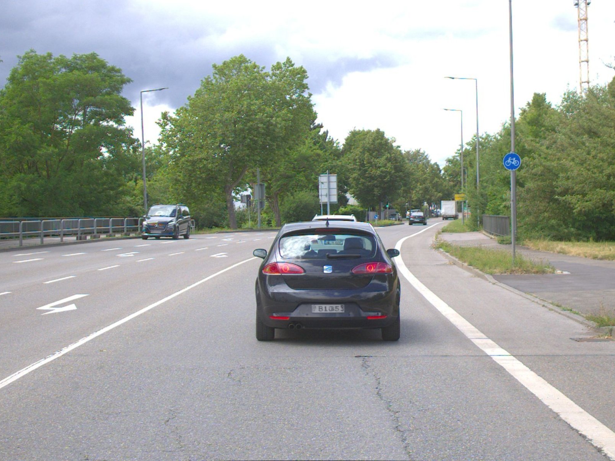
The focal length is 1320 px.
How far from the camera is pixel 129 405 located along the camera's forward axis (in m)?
10.6

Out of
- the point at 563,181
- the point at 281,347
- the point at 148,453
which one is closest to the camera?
the point at 148,453

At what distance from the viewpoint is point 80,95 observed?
78.2 meters

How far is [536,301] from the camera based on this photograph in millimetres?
23052

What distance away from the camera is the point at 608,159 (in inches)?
1837

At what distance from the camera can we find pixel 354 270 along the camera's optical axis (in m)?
14.8

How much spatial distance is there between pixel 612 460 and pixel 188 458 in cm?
267

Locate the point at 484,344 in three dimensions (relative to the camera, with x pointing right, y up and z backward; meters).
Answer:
(2.13, -1.35, -15.76)

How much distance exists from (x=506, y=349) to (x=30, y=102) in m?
66.4

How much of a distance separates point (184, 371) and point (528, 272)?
18.6 meters

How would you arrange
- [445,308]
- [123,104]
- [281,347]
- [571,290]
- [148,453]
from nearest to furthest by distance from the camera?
[148,453] → [281,347] → [445,308] → [571,290] → [123,104]

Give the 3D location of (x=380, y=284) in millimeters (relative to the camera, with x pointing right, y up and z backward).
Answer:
(813, -594, -14656)

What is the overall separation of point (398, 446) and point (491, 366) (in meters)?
4.82

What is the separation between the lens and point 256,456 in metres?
8.36

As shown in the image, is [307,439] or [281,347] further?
[281,347]

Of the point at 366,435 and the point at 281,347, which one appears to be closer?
the point at 366,435

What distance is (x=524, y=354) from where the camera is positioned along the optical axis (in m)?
14.7

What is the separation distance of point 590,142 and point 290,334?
33.8 m

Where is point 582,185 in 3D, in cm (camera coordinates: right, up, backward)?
(961, 157, -4601)

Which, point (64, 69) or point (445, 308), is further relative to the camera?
point (64, 69)

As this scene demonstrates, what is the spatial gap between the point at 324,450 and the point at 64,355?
6.34 meters

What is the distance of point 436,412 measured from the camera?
406 inches

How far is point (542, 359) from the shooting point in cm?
1414
